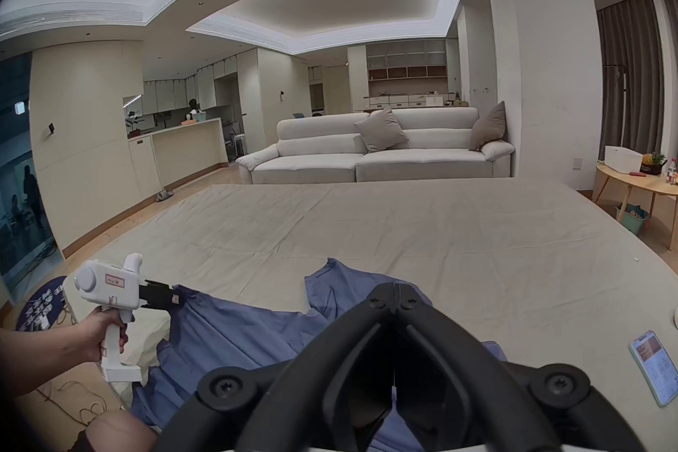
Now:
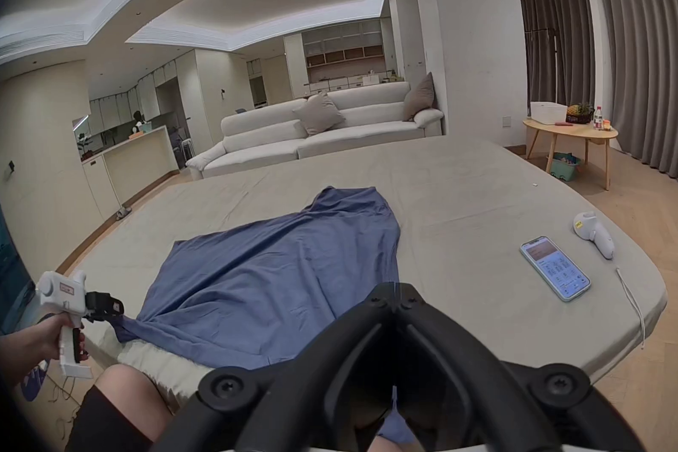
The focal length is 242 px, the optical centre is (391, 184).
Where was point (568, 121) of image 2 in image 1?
[642, 171]
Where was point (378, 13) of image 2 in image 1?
[444, 33]
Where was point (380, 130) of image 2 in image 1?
[446, 158]
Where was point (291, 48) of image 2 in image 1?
[354, 59]
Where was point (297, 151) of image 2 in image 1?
[355, 167]
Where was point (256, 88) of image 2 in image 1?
[315, 95]
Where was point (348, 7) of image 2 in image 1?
[415, 24]
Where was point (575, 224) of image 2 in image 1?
[676, 315]
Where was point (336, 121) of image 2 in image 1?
[398, 141]
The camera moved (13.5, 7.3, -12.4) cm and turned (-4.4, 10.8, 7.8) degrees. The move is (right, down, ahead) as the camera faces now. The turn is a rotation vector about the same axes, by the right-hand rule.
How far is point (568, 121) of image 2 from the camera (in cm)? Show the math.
In image 1: (642, 171)
Lens distortion: too large to triangulate
Estimated depth ≈ 152.8 cm
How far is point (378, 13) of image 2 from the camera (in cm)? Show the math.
In image 1: (444, 33)
Lens distortion: too large to triangulate
Estimated depth ≈ 465.3 cm
